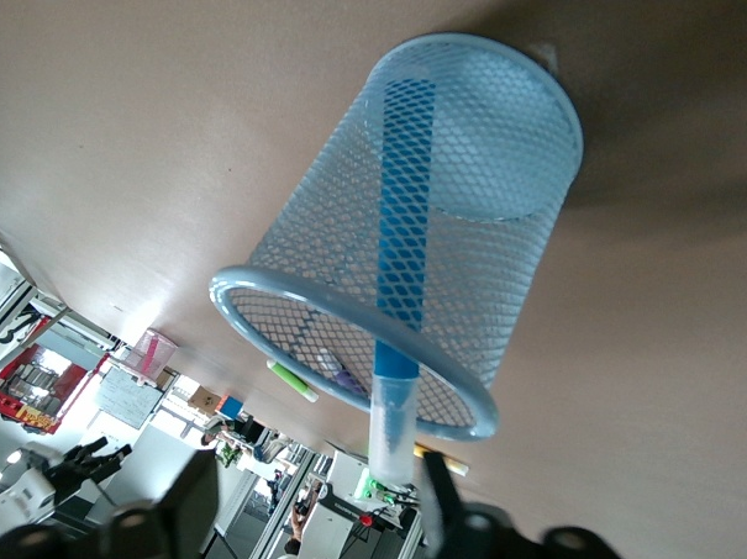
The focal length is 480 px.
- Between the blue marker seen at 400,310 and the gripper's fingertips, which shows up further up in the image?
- The blue marker seen at 400,310.
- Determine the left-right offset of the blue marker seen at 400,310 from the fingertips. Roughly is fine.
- Right by 2 cm.
